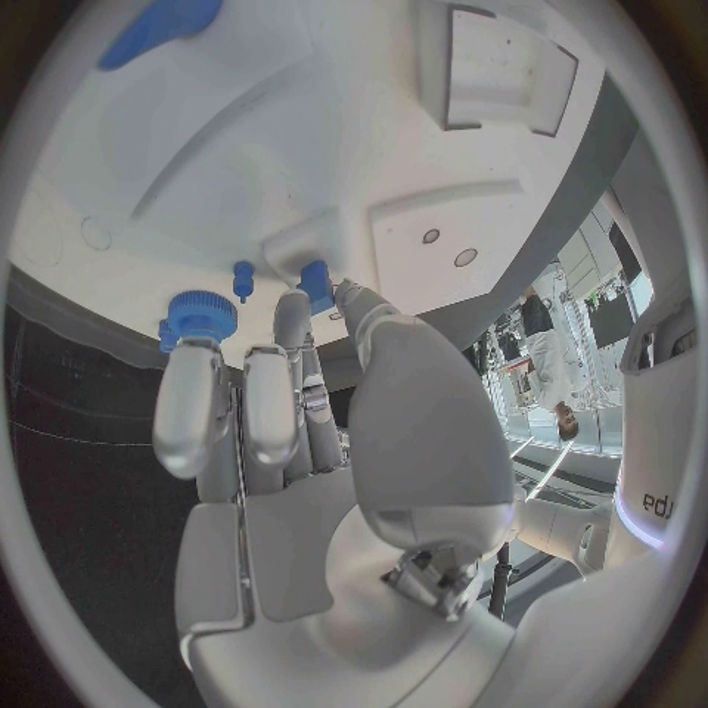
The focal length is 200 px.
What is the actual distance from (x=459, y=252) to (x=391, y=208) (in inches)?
2.87

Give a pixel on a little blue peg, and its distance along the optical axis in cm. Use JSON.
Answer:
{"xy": [242, 275], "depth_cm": 11.6}

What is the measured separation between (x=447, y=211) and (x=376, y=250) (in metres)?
0.050

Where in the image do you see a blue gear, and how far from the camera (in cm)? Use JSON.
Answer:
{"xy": [195, 313], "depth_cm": 12.7}

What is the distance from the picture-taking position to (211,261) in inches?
4.23

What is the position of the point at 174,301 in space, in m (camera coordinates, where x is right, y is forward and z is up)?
(-0.136, 0.120, 0.033)

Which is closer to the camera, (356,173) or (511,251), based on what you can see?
(356,173)

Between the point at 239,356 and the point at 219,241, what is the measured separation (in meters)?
0.183

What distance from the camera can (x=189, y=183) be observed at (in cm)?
6.2

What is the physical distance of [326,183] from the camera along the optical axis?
0.085m

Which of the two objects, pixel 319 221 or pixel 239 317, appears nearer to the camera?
pixel 319 221

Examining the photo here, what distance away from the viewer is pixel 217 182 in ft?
0.223

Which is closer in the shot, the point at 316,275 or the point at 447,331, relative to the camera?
the point at 316,275

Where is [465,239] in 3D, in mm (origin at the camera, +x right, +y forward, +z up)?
(88, 123, 68)

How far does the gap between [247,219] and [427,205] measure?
0.101m

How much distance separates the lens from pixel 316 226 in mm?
102

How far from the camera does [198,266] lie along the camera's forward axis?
0.106m

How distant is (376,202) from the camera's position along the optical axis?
10.0 cm

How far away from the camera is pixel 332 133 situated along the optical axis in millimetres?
64
